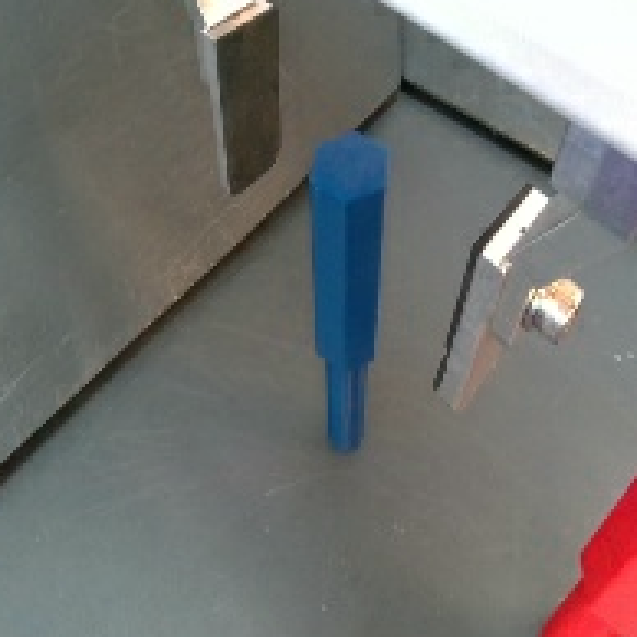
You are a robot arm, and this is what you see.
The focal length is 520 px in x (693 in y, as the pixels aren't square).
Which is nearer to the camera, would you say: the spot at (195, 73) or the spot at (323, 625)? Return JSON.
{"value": "spot at (323, 625)"}
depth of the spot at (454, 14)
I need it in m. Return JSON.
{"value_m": 0.079}
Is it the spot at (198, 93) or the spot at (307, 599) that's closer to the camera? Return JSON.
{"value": "spot at (307, 599)"}
